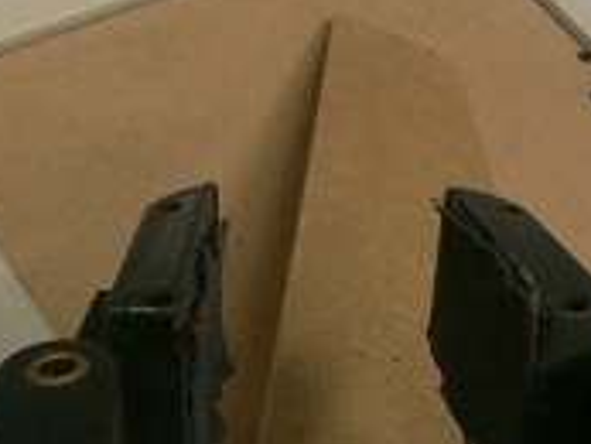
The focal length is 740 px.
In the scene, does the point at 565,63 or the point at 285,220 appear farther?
the point at 565,63

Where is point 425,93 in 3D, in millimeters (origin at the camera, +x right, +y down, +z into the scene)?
(36, -36, 210)

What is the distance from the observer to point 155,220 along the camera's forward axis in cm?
9.6

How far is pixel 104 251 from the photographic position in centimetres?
16.6

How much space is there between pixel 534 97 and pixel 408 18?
4.7 centimetres

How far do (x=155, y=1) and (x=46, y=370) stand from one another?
0.157m

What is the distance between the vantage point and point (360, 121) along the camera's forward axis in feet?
0.623

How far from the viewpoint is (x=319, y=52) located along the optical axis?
0.218m

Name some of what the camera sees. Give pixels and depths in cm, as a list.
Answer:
- brown easel stand (360,329): 12.5 cm
- brown backing board (104,104): 18.5 cm

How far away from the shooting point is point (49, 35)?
18.9 cm

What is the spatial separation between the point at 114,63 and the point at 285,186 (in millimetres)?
55

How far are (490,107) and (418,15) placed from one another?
1.53 inches

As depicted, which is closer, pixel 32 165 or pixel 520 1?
pixel 32 165

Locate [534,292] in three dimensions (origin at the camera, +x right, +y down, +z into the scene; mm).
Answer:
(25, 7, 80)

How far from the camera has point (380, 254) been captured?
0.151 meters

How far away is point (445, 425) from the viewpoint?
0.114 m

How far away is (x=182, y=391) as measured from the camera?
7.7 cm

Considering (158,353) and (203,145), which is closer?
(158,353)
